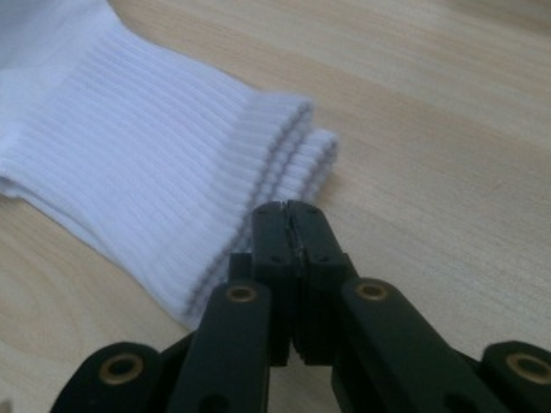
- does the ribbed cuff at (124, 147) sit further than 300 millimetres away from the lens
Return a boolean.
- false
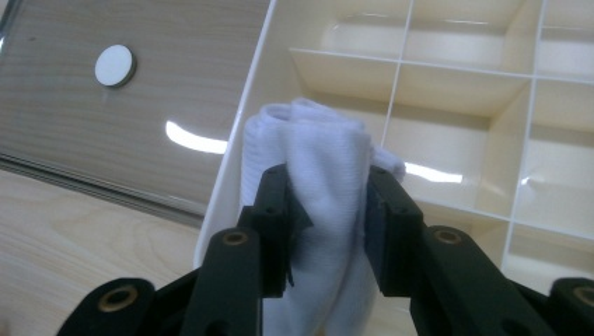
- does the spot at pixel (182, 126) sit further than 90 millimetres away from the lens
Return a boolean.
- true
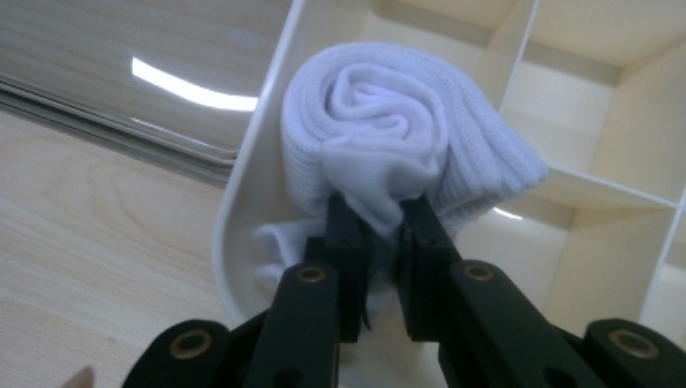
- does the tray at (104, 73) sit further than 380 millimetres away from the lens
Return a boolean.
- false
